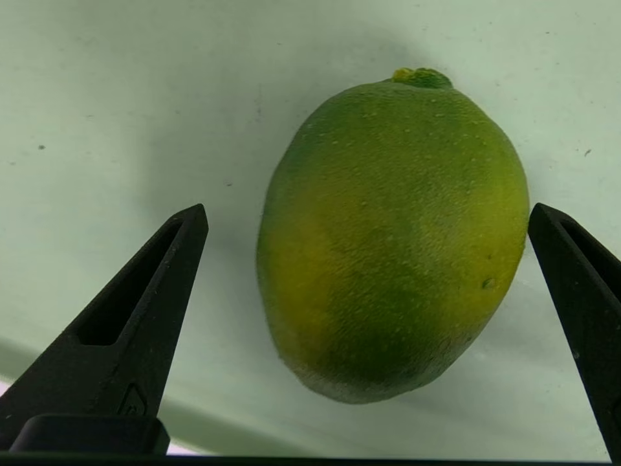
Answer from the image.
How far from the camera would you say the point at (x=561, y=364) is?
Around 144 mm.
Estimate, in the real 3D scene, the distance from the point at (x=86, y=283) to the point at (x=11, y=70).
Estimated: 78 mm.
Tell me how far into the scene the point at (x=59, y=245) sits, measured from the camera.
Depth: 159 mm.
